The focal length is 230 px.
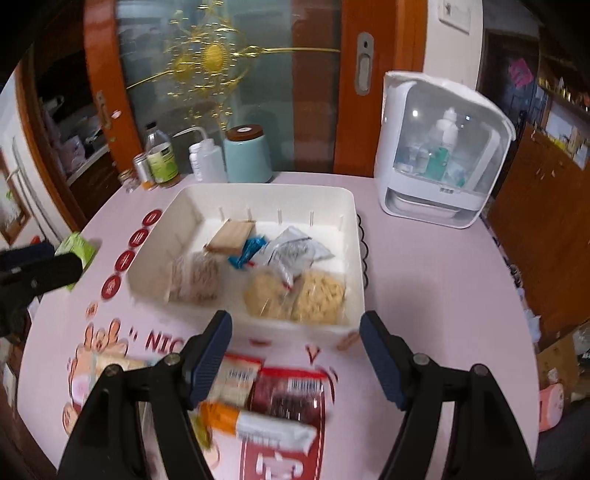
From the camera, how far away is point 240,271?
34.7 cm

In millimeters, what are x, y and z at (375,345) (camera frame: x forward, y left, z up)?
(86, -34, -39)

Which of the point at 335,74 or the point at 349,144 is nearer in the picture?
the point at 335,74

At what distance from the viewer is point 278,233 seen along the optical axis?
417mm

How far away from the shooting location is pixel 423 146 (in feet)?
1.089

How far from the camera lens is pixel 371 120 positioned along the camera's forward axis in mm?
451

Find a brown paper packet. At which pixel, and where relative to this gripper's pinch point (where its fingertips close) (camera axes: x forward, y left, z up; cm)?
(232, 236), offset (23.8, 10.6, 6.6)

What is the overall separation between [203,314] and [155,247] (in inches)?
6.67

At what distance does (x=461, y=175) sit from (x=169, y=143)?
696 millimetres

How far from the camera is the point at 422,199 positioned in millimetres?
382

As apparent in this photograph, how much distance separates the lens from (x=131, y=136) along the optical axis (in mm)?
493

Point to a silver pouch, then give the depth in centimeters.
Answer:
(291, 253), 33.4 centimeters

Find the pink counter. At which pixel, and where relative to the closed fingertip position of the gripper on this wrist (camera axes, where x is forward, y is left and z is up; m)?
(435, 295), offset (0.193, -0.233, -0.033)

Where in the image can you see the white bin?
(352, 259)

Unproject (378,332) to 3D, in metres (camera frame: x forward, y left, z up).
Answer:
(0.088, -0.035, -0.034)

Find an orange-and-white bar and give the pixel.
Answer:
(258, 425)

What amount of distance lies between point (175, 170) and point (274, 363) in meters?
0.554

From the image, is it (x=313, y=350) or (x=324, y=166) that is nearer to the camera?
(x=313, y=350)

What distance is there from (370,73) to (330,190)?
1.042ft

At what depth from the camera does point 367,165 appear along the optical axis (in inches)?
21.57

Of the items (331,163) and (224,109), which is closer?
(224,109)

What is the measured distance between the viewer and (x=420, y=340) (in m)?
0.275

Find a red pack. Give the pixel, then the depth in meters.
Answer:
(291, 393), 0.239 meters
